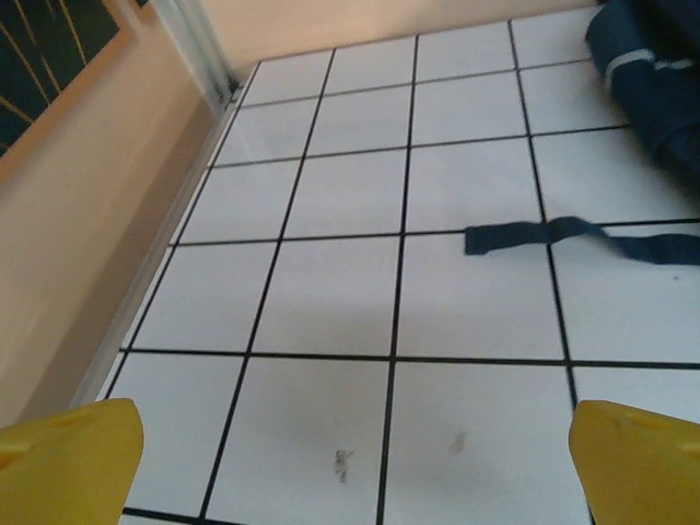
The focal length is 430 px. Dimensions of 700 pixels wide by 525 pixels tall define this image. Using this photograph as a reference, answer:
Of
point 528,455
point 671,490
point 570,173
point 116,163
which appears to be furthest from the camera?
point 116,163

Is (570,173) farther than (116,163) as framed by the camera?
No

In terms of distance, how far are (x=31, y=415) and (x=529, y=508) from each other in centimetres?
35.1

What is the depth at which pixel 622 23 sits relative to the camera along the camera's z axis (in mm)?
333

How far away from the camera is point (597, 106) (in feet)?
1.176

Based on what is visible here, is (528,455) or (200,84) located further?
(200,84)

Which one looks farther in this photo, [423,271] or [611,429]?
[423,271]

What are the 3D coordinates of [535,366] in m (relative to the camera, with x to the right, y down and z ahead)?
(0.106, 0.058, 0.244)

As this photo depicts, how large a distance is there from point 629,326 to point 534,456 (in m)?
0.095

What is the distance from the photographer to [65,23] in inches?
14.52

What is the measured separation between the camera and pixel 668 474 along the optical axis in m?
0.068

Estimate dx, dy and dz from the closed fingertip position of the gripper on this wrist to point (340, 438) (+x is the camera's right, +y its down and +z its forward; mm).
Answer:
(-6, 65, 153)

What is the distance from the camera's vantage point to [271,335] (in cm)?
29.9

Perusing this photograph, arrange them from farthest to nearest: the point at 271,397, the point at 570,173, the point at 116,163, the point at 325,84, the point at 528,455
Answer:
the point at 325,84 → the point at 116,163 → the point at 570,173 → the point at 271,397 → the point at 528,455

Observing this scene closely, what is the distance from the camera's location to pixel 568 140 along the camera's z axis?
0.343 meters

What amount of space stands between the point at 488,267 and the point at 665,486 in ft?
0.751

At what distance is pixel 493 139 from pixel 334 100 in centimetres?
17.9

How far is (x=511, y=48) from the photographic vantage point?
0.436 metres

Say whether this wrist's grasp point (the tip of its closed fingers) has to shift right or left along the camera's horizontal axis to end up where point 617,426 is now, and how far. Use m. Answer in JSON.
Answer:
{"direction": "right", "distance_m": 0.049}

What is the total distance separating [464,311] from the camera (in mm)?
276

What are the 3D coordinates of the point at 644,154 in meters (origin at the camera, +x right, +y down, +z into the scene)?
(0.219, -0.081, 0.316)

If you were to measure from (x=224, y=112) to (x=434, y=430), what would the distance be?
1.503 feet

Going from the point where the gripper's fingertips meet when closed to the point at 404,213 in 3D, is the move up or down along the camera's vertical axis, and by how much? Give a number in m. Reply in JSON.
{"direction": "up", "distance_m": 0.074}

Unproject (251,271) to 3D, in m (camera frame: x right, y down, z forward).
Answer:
(-0.076, 0.005, 0.339)

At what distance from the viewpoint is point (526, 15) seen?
1.530 ft

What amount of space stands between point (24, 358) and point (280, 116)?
1.046 feet

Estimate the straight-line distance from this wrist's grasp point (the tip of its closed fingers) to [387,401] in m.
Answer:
0.167
